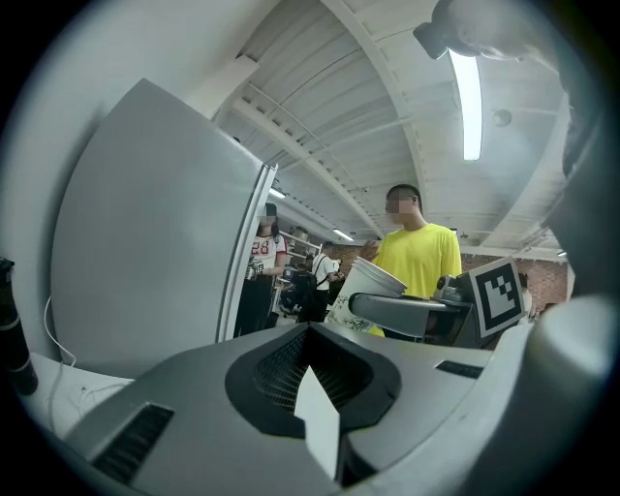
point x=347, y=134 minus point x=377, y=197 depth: -4 feet
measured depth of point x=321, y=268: 8 feet
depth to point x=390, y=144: 5 feet
